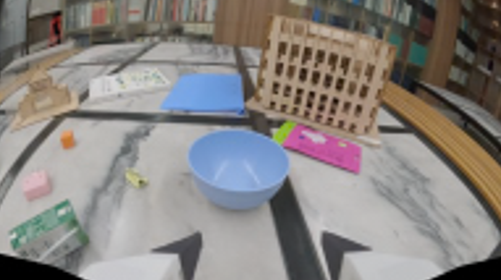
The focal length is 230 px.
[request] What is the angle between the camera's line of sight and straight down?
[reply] Approx. 58 degrees.
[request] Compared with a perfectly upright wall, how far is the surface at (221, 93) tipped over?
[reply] Approx. 85 degrees.
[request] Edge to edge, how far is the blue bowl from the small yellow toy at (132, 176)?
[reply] Approx. 8.0 cm.
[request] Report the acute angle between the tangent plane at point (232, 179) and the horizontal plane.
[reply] Approx. 13 degrees.
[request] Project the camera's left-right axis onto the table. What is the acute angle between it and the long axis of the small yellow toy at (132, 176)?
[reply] Approx. 28 degrees.
